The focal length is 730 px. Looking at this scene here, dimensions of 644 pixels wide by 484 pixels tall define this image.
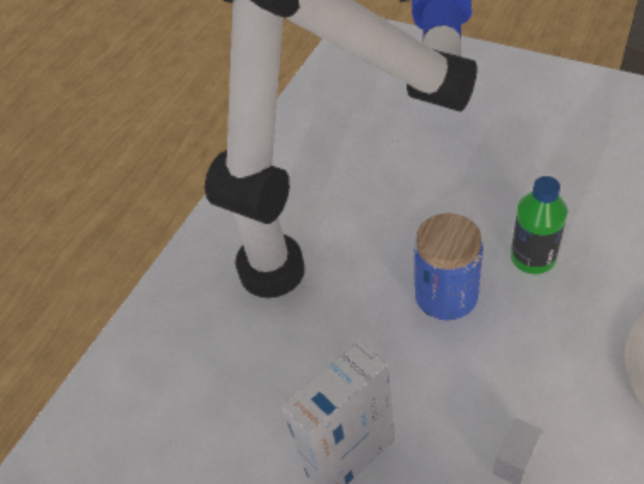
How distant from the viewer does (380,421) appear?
2.335 feet

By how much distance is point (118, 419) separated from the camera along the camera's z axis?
0.833 meters

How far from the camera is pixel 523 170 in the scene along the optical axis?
39.50 inches

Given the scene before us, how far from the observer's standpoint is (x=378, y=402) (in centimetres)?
68.1

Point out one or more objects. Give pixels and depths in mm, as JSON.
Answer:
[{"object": "jar", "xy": [448, 265], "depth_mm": 779}, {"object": "block", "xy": [516, 452], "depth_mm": 700}, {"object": "bottle", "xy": [538, 226], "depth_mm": 822}]

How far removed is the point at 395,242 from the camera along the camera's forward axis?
3.113 feet

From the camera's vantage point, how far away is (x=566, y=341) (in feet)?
2.702

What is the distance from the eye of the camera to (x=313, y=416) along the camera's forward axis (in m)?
0.623

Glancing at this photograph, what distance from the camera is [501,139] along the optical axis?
104.6 cm
